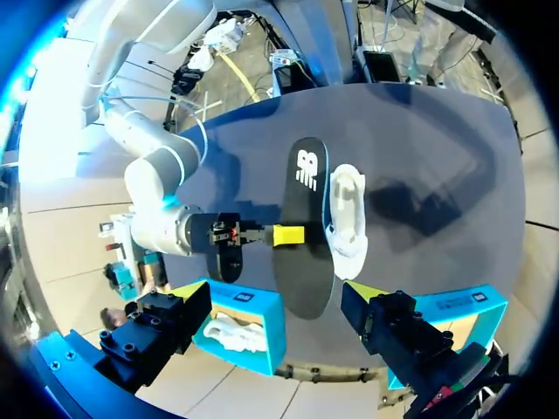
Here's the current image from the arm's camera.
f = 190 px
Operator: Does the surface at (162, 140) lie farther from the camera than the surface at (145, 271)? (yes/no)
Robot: no
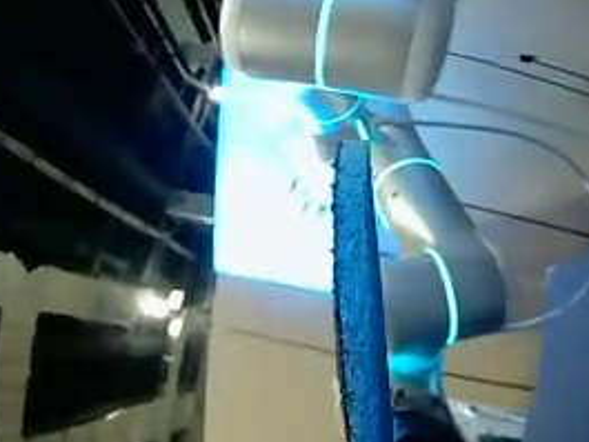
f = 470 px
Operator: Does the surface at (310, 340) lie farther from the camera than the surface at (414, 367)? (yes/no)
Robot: yes
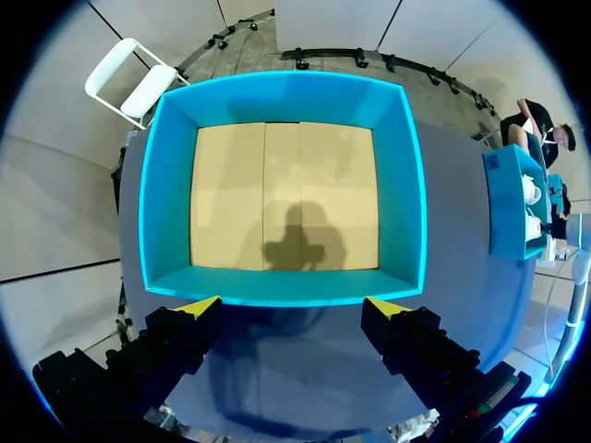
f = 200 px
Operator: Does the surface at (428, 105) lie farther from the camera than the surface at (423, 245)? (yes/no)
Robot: yes
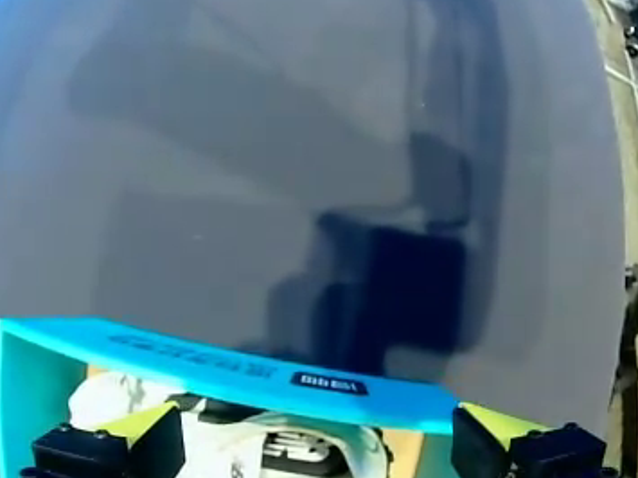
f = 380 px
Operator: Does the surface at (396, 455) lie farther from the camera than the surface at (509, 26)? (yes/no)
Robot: no
